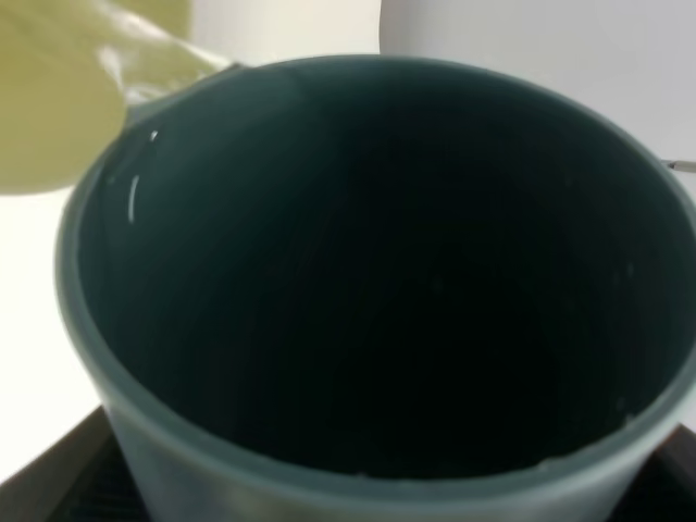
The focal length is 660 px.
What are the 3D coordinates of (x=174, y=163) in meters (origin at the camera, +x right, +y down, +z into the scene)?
(-0.026, -0.015, 0.099)

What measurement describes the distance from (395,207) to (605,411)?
0.05 m

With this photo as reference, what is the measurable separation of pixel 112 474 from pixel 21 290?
161 millimetres

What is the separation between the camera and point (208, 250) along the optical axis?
112 mm

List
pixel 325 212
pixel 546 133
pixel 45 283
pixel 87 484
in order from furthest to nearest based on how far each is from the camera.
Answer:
pixel 45 283 → pixel 325 212 → pixel 546 133 → pixel 87 484

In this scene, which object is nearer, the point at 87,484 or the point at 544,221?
the point at 87,484

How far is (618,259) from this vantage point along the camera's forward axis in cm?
9.9

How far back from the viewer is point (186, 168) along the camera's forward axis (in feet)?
0.33

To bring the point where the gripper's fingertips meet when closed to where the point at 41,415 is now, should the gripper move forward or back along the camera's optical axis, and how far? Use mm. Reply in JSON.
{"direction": "forward", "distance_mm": 125}

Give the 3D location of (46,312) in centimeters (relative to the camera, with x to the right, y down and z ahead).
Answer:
(-10.8, 1.8, 23.7)

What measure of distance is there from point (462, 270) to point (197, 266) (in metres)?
0.05

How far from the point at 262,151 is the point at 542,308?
0.184ft

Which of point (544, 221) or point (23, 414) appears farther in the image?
point (23, 414)

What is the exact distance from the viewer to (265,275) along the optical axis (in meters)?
0.13

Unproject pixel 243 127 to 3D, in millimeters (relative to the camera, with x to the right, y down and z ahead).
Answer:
(-17, -21, 107)

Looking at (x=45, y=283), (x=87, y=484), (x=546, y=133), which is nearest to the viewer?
(x=87, y=484)

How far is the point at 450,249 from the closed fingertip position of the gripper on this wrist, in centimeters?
3.7

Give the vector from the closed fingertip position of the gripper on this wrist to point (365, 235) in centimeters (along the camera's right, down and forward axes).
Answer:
(0.1, -3.5, 1.0)

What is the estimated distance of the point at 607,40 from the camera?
1.111 ft

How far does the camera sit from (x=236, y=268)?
0.12 meters

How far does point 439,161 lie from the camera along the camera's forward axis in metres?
0.12

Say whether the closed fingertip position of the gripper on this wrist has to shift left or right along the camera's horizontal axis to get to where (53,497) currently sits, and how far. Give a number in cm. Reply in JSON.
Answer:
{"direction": "left", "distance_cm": 3.7}

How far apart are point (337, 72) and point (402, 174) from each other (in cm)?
2.2

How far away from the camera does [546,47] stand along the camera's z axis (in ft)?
1.18

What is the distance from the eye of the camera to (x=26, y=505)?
0.08 meters

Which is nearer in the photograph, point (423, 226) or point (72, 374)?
point (423, 226)
